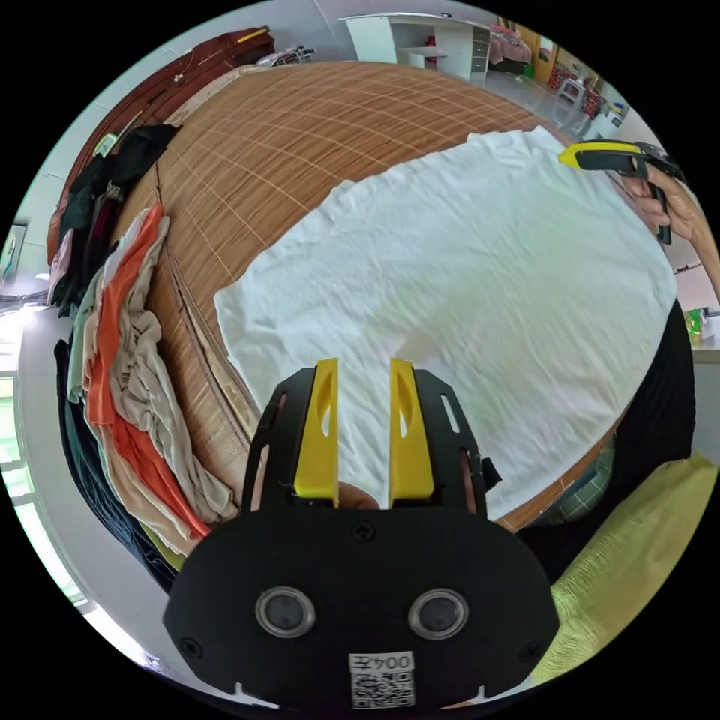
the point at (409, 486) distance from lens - 2.5 inches
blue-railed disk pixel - not in this picture
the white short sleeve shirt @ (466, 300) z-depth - 7.7 inches
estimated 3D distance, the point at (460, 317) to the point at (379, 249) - 4.5 inches
